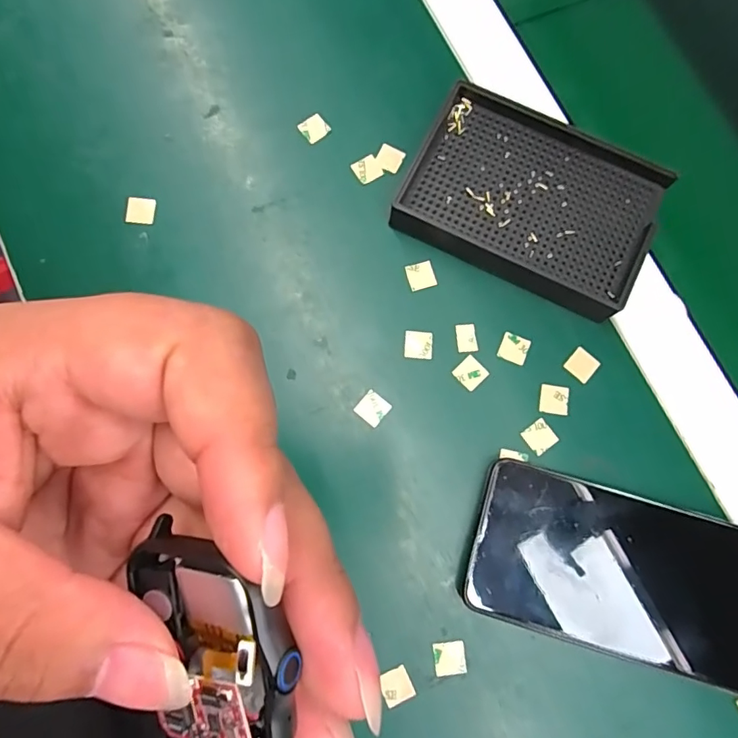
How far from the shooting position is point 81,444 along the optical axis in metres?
0.10

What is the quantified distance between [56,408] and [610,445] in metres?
0.26

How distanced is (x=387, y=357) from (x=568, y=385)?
0.338 ft

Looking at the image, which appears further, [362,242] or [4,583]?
[362,242]

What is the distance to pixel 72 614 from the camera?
9.0 cm

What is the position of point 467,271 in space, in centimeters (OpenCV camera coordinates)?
(5.7, -5.7, 28.9)

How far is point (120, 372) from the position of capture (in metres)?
0.09

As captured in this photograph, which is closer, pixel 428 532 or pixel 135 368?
pixel 135 368

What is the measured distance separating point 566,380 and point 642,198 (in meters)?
0.11

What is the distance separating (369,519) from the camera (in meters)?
0.27

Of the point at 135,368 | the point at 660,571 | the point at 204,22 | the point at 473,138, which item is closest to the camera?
the point at 135,368

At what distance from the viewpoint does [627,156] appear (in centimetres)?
28.2

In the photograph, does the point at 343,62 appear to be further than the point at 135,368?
Yes

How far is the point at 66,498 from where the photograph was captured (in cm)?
12.3

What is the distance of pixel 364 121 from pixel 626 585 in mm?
298

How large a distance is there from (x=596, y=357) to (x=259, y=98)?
25.7cm

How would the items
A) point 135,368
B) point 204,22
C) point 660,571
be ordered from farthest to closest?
point 204,22
point 660,571
point 135,368

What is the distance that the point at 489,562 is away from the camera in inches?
9.83

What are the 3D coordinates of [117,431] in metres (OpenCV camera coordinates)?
(-0.052, 0.013, 0.102)

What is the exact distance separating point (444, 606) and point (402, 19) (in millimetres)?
351

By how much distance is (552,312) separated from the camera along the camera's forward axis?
284mm

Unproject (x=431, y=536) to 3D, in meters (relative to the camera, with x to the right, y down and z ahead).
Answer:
(0.033, 0.089, 0.263)

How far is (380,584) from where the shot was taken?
25.9 cm
